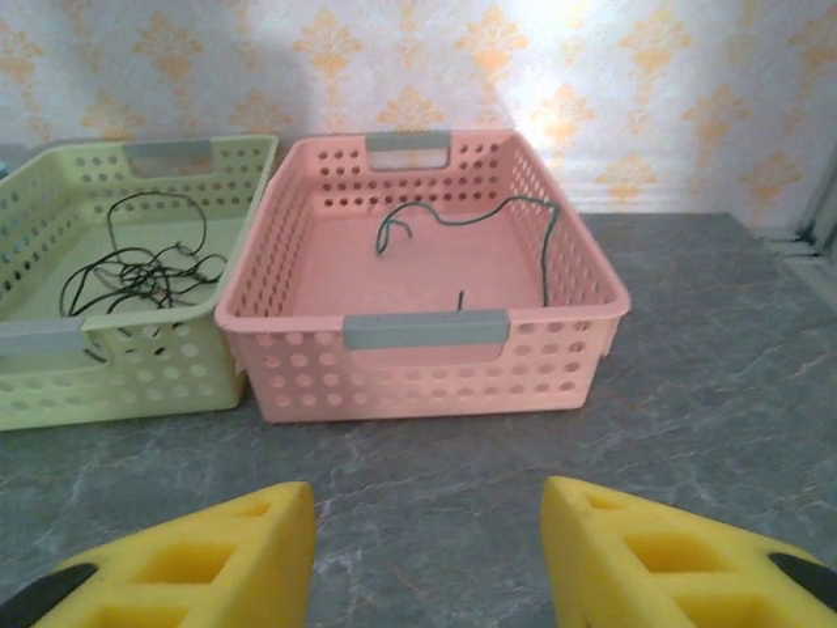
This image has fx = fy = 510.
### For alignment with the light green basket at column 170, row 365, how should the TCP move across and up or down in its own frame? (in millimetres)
Left by 140 millimetres, down by 78 millimetres

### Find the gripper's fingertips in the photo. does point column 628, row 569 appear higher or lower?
Lower

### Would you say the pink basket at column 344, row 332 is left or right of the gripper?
Left

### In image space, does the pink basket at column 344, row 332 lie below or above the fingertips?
Above

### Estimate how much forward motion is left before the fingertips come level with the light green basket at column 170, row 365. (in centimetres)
Around 17.0 centimetres

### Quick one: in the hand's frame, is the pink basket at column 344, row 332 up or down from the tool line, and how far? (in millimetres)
Down by 43 millimetres

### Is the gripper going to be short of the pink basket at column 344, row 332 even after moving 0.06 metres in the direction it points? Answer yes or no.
Yes

